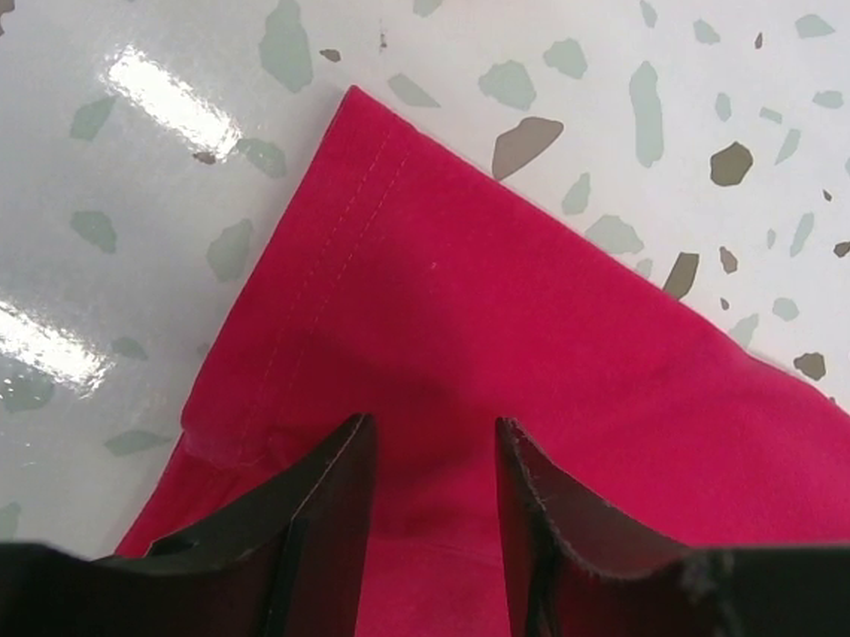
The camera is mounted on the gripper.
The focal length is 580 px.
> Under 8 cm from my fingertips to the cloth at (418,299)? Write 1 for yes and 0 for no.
1
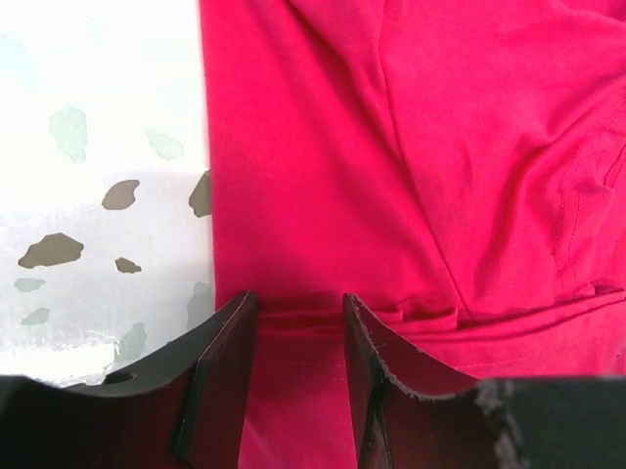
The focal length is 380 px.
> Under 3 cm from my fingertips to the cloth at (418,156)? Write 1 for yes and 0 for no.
0
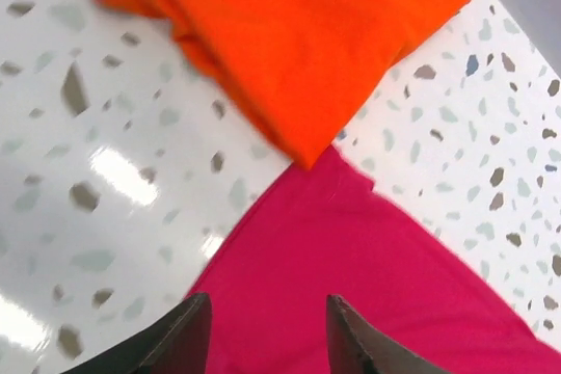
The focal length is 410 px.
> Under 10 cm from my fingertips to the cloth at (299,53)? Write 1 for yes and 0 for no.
0
